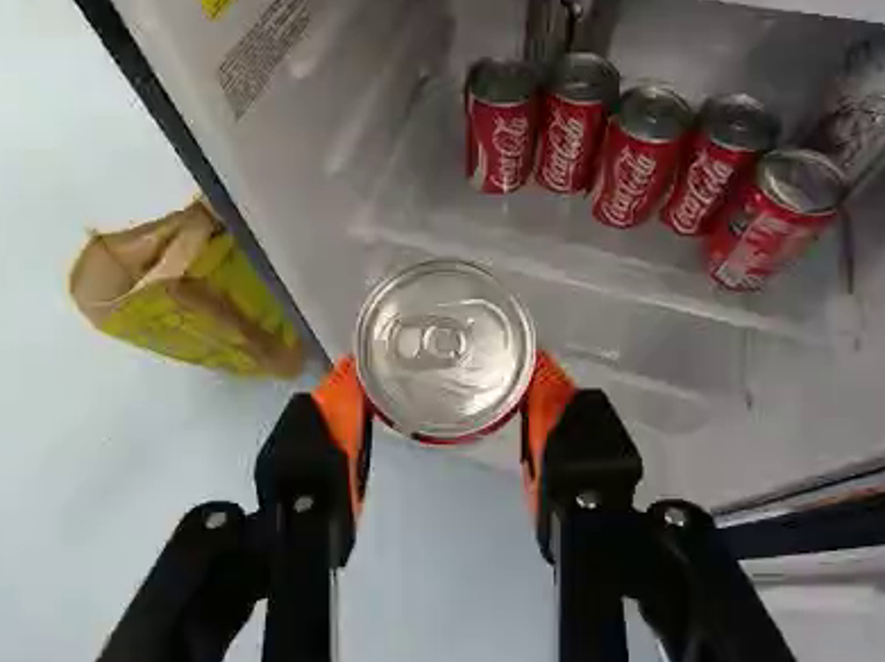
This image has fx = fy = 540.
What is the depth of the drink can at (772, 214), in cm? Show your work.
Physical size ≈ 10.7 cm
Opposite edges: (713, 278), (826, 157)
Apparent size = √((826 - 713)² + (278 - 157)²) = 166 px
Distance = focal length · physical size / apparent size = 540 · 10.7 / 166 = 34.8 cm
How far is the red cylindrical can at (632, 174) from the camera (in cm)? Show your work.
Physical size ≈ 10.4 cm
Opposite edges: (616, 225), (662, 87)
Apparent size = √((662 - 616)² + (225 - 87)²) = 145 px
Distance = focal length · physical size / apparent size = 540 · 10.4 / 145 = 38.7 cm
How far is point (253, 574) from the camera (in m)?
0.117
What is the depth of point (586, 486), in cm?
13.0
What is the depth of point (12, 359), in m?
0.841
